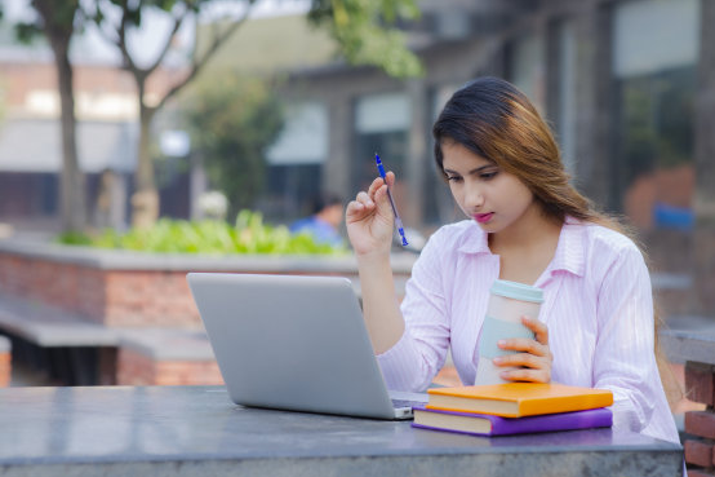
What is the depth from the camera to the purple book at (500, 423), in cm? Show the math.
Edge pixels: (412, 421), (612, 422)
Real size across the view ~ 33.1 cm
Apparent size = sqrt((612 - 412)**2 + (422 - 421)**2) = 200 px
Focal length ~ 1250 px
Distance from the camera = focal length * real size / apparent size = 1250 * 33.1 / 200 = 206.9 cm
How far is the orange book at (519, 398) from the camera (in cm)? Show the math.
Edge pixels: (427, 399), (614, 399)
Real size across the view ~ 31.0 cm
Apparent size = 614 - 427 = 187 px
Distance from the camera = focal length * real size / apparent size = 1250 * 31.0 / 187 = 207.2 cm
